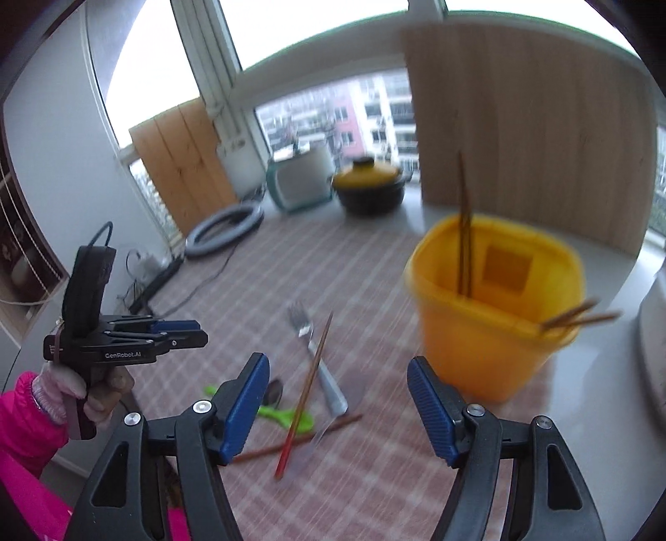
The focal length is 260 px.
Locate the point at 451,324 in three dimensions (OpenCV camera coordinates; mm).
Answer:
(81, 24, 163)

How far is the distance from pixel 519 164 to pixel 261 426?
1.941 feet

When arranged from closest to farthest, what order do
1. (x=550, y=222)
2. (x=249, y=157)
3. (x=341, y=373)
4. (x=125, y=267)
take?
(x=341, y=373)
(x=550, y=222)
(x=125, y=267)
(x=249, y=157)

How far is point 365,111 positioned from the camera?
0.57 meters

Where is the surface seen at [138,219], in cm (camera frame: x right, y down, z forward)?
(-57.1, -20.3, 56.0)

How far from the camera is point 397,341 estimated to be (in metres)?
0.30

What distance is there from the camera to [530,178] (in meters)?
0.34

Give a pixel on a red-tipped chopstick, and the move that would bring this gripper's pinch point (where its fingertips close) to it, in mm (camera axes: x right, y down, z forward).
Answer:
[306, 395], offset (-34, 85, 146)

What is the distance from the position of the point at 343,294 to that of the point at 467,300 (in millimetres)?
192

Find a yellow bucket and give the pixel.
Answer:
(495, 308)

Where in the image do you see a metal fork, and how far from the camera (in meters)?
(329, 383), 0.284 meters

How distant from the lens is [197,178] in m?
0.68

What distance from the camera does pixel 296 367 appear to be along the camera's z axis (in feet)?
1.03

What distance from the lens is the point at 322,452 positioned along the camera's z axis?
0.737ft

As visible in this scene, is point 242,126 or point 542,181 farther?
point 242,126

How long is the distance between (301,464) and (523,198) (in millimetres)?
564

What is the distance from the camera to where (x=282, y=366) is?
31.8 centimetres

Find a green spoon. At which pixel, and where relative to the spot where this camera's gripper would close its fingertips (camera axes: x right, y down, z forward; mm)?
(287, 414), offset (-55, 105, 133)

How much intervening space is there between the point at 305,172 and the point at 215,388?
50.9cm

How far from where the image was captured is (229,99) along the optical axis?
0.65 meters

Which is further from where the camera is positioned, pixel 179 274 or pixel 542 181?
pixel 179 274
